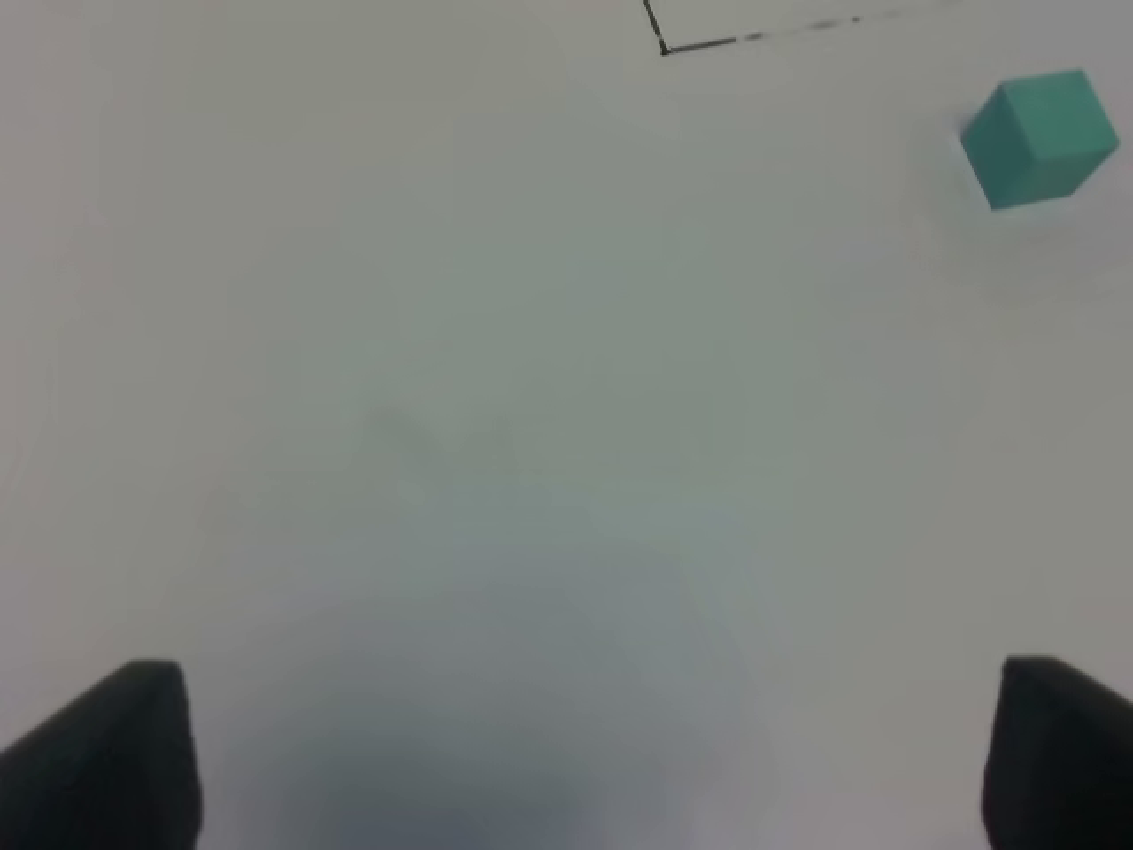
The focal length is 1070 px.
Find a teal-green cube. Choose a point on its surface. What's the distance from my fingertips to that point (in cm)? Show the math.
Where the fingertips would meet: at (605, 693), depth ≈ 12.4 cm
Teal-green cube: at (1040, 137), depth ≈ 43.9 cm
Ahead = object depth - fingertip depth = 43.9 - 12.4 = 31.5 cm
Right of the fingertips ≈ 18.4 cm
Down from the fingertips ≈ -14.9 cm
Total distance = √(ahead² + right² + down²) = √(31.5² + 18.4² + (-14.9)²) = 39.4 cm
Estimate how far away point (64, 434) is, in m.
0.400
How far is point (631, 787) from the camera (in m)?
0.370
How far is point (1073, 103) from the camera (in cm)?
44.7
